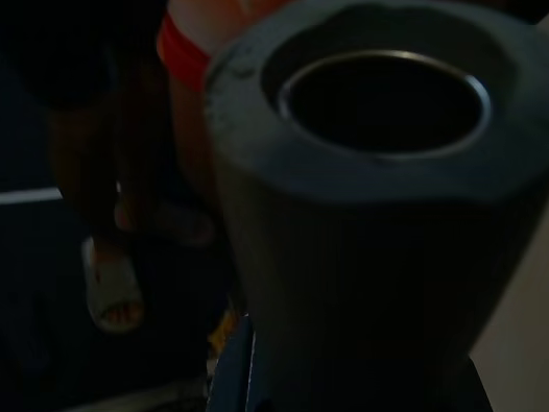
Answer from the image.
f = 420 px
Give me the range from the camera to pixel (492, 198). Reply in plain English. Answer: 0.039m, roughly.
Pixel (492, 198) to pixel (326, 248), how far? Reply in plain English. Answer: The distance is about 0.017m.
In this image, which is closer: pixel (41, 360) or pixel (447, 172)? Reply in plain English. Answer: The closer one is pixel (447, 172).
